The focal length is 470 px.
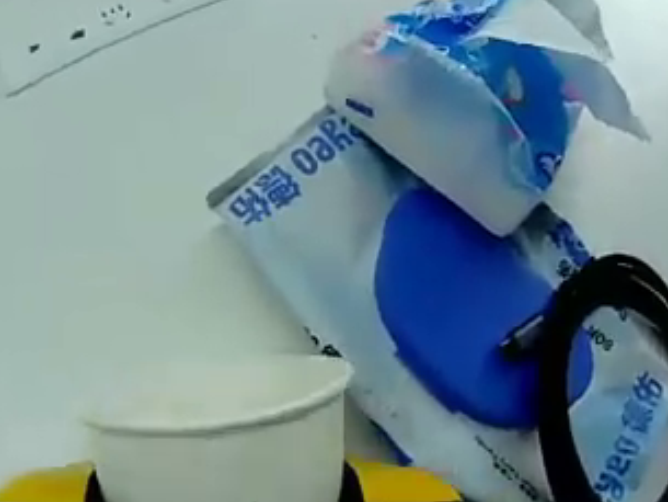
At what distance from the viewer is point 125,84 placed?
0.743ft

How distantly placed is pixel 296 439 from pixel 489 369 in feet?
0.316

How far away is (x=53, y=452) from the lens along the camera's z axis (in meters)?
0.140

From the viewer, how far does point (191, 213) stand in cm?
19.3

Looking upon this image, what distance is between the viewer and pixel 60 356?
158 mm

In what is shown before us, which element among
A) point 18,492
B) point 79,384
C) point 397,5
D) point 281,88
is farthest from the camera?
point 397,5

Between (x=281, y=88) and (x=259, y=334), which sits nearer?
(x=259, y=334)

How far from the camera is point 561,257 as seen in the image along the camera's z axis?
0.186 meters

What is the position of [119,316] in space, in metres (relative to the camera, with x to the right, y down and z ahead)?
(-0.085, 0.027, 0.169)

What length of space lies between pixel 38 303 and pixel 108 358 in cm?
4.3

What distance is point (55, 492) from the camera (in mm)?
75

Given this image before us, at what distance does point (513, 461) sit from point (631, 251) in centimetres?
13.5

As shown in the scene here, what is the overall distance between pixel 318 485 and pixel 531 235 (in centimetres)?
14.4

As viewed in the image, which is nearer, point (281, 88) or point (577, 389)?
point (577, 389)

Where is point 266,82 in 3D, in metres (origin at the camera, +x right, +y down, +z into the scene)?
(-0.033, -0.089, 0.232)

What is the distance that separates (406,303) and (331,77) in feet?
0.312

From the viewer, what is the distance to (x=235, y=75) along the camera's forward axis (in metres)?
0.233

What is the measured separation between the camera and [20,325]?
0.160 meters

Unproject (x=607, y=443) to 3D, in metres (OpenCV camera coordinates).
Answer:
(0.109, 0.071, 0.144)

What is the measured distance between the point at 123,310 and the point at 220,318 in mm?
40

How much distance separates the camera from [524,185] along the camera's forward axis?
0.175 meters

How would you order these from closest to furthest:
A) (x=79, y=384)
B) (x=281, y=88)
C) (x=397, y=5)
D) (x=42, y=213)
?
(x=79, y=384) → (x=42, y=213) → (x=281, y=88) → (x=397, y=5)

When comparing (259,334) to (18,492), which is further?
(259,334)
